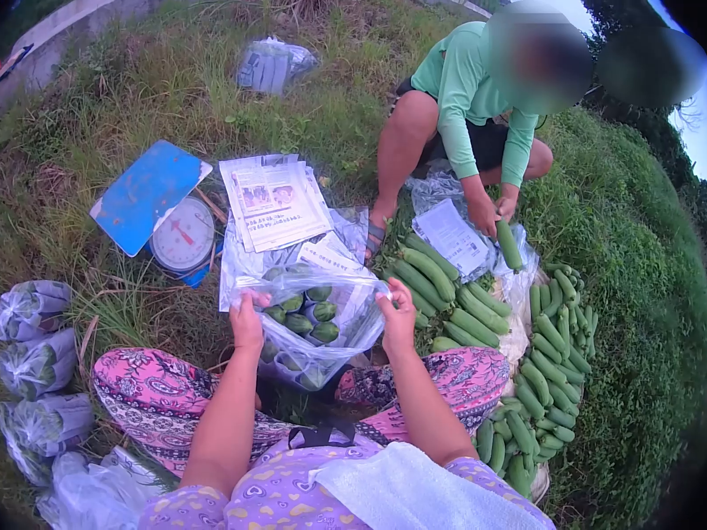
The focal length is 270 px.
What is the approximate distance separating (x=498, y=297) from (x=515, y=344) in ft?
0.695

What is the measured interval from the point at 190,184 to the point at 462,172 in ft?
2.340

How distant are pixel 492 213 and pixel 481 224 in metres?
0.052

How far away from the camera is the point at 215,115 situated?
83.2 centimetres

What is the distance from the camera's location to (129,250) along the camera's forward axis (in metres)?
0.456

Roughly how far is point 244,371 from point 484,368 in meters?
0.442

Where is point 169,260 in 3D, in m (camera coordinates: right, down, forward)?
(-0.504, -0.014, 0.624)

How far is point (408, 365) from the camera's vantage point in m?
0.426

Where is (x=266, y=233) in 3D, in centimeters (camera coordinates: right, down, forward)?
(-25.6, -9.5, 77.3)

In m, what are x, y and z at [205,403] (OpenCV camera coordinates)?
(-0.236, 0.226, 0.350)

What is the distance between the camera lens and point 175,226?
629 mm

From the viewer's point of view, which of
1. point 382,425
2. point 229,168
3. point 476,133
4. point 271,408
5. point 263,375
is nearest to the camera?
point 382,425

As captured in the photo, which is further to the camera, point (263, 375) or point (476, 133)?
point (476, 133)

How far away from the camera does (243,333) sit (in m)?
0.421

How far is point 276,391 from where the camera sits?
59.4cm

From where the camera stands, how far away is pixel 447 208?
104.8 centimetres

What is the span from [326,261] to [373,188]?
368mm

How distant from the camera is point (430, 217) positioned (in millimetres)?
1023

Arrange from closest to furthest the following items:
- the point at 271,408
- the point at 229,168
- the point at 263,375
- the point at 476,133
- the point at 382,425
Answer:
the point at 382,425 → the point at 271,408 → the point at 263,375 → the point at 229,168 → the point at 476,133

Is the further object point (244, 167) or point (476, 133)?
point (476, 133)

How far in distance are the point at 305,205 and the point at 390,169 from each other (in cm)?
29.9

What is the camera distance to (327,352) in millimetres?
466

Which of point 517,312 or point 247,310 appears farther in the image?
point 517,312
